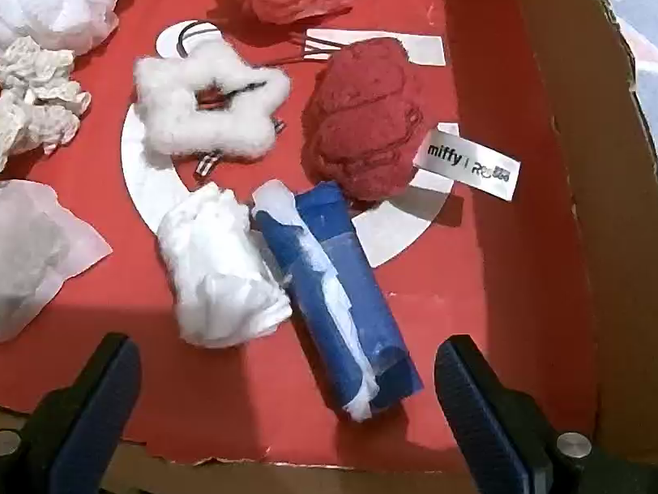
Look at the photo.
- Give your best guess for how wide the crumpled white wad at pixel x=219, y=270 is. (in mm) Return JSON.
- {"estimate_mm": 30}
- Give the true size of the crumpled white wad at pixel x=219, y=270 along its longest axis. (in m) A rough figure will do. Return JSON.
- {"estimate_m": 0.05}
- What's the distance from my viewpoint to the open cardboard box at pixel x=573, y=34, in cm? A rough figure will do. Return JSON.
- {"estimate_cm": 14}
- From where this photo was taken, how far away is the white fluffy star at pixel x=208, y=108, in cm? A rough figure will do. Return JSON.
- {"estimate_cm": 20}
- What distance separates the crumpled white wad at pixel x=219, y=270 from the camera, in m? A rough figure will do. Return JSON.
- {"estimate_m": 0.15}
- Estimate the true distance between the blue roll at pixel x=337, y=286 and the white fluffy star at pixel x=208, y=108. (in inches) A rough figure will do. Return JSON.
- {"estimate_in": 4}
